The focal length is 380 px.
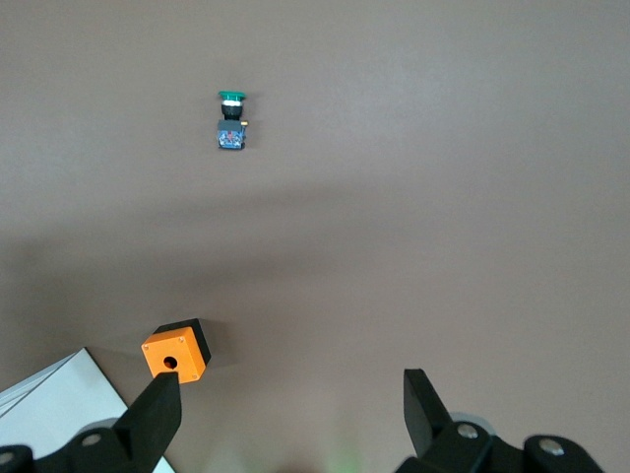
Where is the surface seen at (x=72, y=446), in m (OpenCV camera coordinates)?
(-0.065, 0.055, 0.100)

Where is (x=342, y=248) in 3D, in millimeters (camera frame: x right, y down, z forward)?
(39, 17, 602)

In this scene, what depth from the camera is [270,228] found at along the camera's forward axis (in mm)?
598

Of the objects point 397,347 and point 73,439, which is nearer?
point 73,439

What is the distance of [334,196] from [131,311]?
1.289 ft

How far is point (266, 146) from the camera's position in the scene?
1.862 ft

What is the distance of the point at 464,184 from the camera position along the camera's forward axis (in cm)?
57.1

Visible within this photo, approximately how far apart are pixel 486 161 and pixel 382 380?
0.399 metres

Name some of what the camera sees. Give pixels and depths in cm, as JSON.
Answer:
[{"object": "orange box", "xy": [176, 351], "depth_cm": 58.6}, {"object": "green-capped button", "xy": [230, 123], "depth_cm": 53.6}, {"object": "cabinet", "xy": [58, 403], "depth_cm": 55.9}]

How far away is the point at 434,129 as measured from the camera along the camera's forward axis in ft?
1.815

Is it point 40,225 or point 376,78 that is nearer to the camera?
point 376,78

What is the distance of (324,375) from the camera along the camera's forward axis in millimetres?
660

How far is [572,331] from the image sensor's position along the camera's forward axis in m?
0.623

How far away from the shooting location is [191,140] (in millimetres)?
569

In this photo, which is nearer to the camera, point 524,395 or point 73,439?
point 73,439

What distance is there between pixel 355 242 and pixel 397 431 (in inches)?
14.18

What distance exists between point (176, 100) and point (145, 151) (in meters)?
0.092

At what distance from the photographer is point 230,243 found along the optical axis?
0.607 meters
